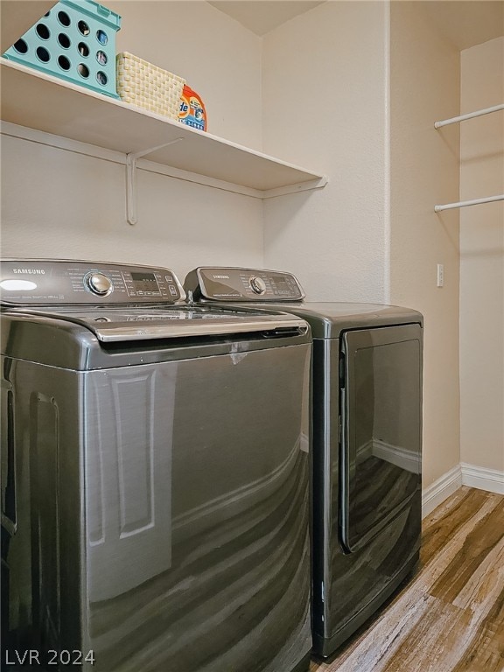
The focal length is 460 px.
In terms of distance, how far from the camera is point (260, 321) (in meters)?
1.10

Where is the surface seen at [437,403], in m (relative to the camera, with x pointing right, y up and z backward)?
(0.94, -0.34, -2.35)

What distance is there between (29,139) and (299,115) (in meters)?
1.24

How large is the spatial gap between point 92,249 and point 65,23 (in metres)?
0.66

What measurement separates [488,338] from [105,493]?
2.29m

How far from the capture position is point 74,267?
1.32m

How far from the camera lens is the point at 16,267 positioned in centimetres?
121

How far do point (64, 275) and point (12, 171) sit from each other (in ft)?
1.37

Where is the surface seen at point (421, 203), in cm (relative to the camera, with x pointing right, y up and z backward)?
(78, 61, -213)

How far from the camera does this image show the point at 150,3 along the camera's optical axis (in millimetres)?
1763

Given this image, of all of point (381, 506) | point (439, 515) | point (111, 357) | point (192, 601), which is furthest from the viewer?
point (439, 515)

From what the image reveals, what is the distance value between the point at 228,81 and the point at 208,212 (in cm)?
62

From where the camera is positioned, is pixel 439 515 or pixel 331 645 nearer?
pixel 331 645

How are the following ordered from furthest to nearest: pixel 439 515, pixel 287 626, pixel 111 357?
pixel 439 515 > pixel 287 626 > pixel 111 357

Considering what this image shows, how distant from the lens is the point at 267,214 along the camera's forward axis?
7.66 ft

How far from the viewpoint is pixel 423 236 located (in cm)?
217

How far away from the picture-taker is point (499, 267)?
2436 mm

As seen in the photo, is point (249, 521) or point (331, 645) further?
point (331, 645)

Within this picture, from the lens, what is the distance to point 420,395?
1.79 m

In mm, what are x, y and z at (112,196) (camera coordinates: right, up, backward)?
(-508, 508, -1684)

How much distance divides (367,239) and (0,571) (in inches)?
66.1

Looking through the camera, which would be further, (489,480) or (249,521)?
(489,480)

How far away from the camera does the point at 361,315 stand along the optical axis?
4.66 ft
